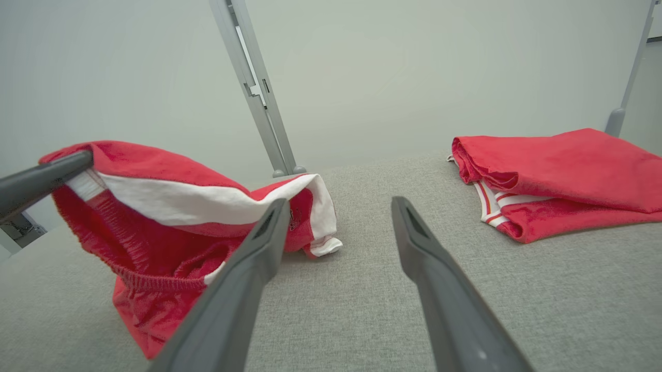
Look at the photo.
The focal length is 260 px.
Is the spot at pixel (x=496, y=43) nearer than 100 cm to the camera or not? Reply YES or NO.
YES
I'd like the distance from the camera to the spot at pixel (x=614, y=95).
I'd estimate 65 cm.
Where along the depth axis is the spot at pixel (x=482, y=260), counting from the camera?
That's 22 cm.
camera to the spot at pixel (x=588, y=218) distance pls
Around 22 cm.
